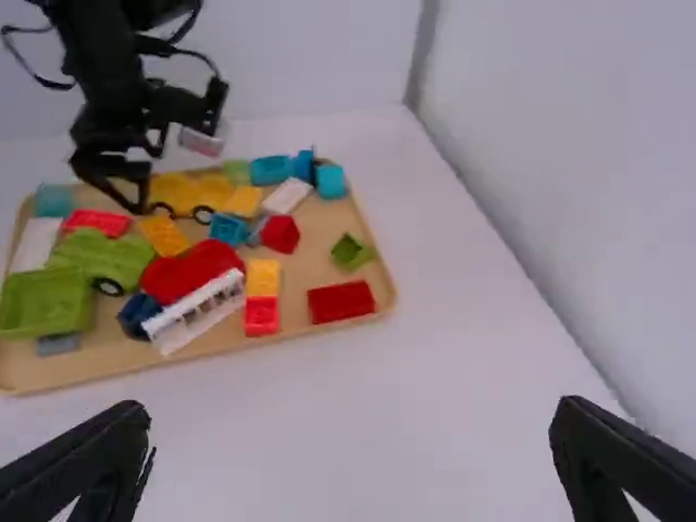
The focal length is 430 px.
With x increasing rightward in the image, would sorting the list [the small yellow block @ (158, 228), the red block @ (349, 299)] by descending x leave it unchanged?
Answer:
no
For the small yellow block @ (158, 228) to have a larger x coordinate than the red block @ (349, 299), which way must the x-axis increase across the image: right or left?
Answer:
left
